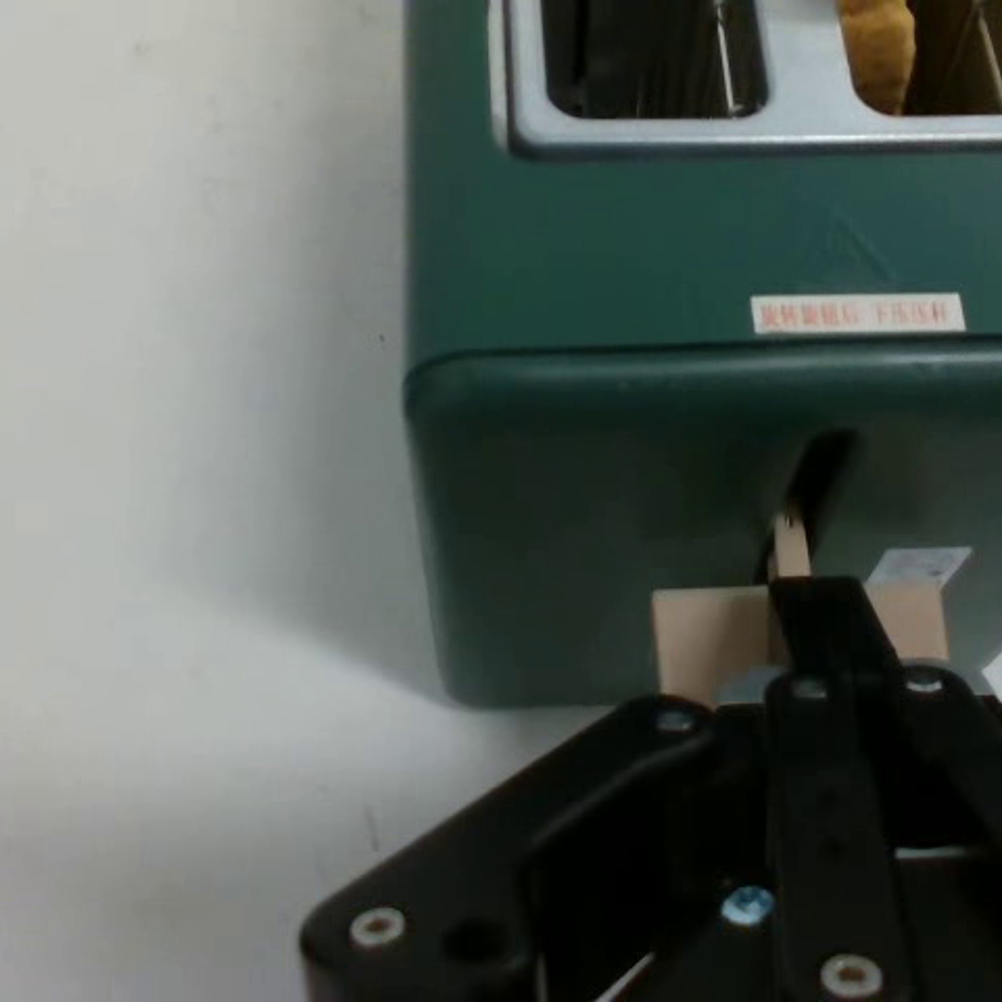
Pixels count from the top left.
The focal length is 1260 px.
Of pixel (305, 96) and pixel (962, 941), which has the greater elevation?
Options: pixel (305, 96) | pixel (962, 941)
pixel (962, 941)

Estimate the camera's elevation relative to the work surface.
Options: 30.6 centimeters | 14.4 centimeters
30.6 centimeters

